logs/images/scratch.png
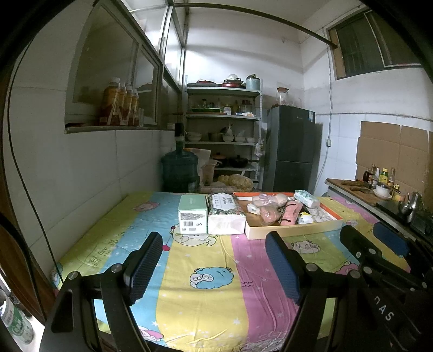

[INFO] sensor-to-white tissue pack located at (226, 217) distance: 36.1 cm.
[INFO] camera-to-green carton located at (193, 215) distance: 36.1 cm.
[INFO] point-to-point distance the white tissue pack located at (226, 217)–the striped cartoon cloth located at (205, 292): 17.6 cm.
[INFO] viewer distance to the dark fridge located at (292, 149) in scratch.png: 196.0 cm.
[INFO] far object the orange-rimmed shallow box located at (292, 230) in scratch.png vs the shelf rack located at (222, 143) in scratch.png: The shelf rack.
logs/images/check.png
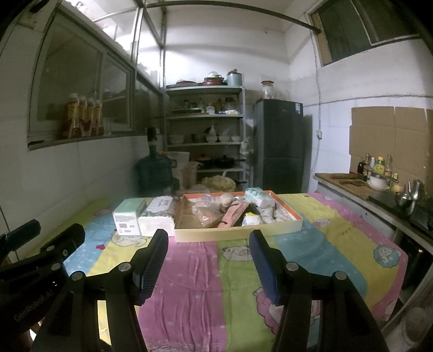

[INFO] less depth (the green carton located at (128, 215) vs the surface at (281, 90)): The green carton located at (128, 215).
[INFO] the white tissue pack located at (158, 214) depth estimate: 35.9 cm.
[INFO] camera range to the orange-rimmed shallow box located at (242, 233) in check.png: 34.9 cm.
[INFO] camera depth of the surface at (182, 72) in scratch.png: 202.0 cm.
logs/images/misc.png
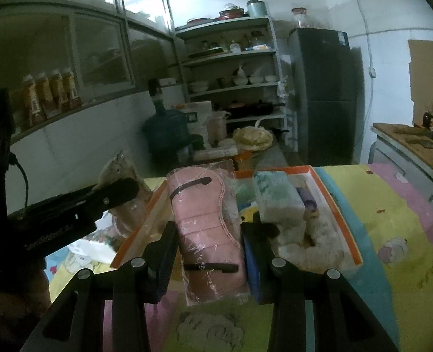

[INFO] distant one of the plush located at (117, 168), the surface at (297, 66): The surface at (297, 66).
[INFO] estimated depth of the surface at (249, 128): 124.2 cm.
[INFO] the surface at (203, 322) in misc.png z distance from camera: 14.9 cm.
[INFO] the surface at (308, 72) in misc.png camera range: 136.2 cm.
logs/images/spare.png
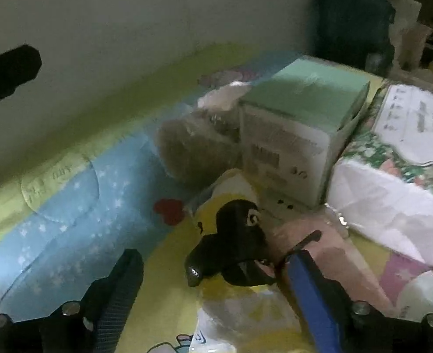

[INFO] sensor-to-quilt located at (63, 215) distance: 19.9 cm.
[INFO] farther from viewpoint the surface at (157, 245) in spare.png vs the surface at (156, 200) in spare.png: The surface at (156, 200) in spare.png.
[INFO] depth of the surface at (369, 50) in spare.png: 71.9 cm.
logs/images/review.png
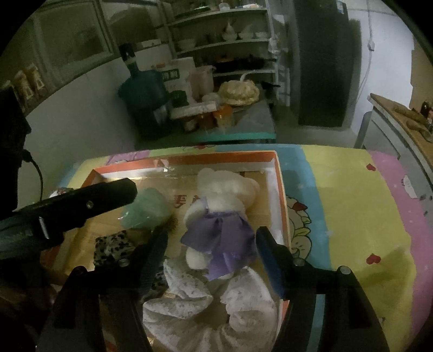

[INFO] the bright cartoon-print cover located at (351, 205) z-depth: 13.9 cm.
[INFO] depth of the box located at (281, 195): 14.0 cm.
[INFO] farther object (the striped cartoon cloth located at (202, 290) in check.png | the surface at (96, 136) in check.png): The surface at (96, 136) in check.png.
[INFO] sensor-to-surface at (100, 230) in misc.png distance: 22.4 cm.
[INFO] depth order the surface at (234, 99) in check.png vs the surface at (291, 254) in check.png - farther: The surface at (234, 99) in check.png.
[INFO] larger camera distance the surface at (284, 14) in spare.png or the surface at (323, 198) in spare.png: The surface at (284, 14) in spare.png.
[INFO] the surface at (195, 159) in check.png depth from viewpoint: 223.0 cm.
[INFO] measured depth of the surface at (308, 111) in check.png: 205.4 cm.
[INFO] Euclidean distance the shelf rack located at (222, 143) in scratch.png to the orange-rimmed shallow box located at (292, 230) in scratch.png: 186.6 cm.
